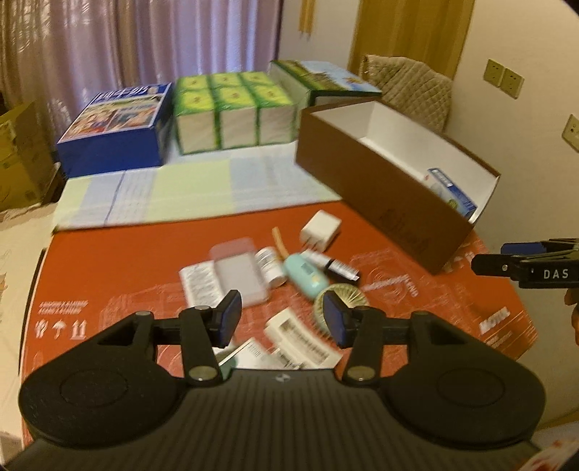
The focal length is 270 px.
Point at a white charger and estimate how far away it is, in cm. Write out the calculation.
Position in the image: (320, 229)
Edges: (307, 222), (333, 240)
Size in pixels = √((333 − 307)² + (240 − 222)²) = 32 px
True size ≈ 4.5 cm
Depth = focal length × true size ÷ size in pixels = 270 × 4.5 ÷ 32 = 38.0 cm
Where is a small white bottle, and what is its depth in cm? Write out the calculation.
Position in the image: (269, 266)
Edges: (262, 248), (280, 285)
Size in pixels = √((280 − 262)² + (285 − 248)²) = 41 px
True size ≈ 5.3 cm
Depth = focal length × true size ÷ size in pixels = 270 × 5.3 ÷ 41 = 34.9 cm
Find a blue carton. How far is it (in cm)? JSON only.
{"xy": [452, 192], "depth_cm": 41.1}
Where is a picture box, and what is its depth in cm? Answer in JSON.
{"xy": [325, 82], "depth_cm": 55.1}
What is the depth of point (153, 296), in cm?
30.7
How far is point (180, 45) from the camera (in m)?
1.124
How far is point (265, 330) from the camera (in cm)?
28.3
